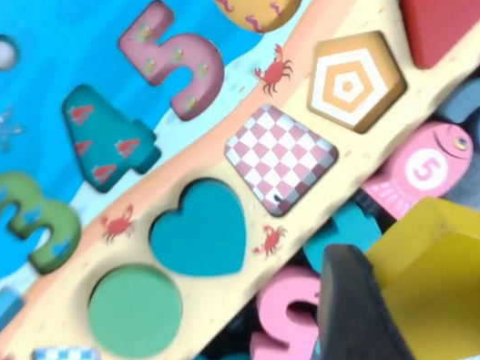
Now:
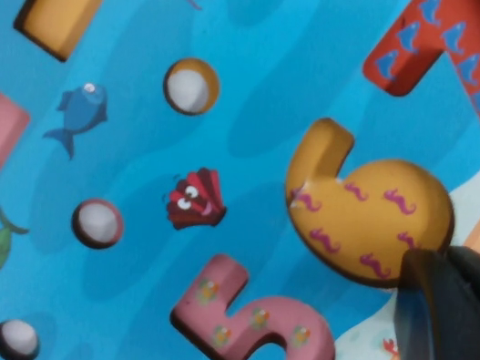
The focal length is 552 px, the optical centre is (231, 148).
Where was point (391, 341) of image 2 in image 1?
[259, 69]
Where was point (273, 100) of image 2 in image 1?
out of view
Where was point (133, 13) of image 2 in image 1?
out of view
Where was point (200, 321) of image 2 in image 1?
[137, 49]
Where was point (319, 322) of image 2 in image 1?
[215, 54]
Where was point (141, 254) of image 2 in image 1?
out of view
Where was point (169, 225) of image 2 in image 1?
out of view
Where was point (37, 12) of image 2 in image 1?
out of view
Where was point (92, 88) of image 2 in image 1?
out of view
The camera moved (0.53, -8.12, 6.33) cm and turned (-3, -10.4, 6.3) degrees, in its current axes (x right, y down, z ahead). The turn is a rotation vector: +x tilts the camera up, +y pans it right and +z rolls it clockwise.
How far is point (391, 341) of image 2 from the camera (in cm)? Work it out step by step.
Same point in image 1: (259, 69)
Lens distortion: small
Without the rotation = (259, 69) rotated by (3, 10.4, -6.3) degrees = (351, 29)
Parallax in y = 29 - 341 = -312 px
Pixels from centre = 29 - 148 = -119 px
Depth = (focal length * move down - pixels from centre * move ahead) / parallax = (552 * (-8.12) - (-119) * 6.33) / (-312) = (-4482.24 - (-753.27)) / (-312) = -3728.97 / (-312) = 12.0 cm
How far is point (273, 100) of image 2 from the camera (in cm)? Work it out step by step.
Same point in image 1: out of view, so can't triangulate
Depth by eye ~ 11.3 cm
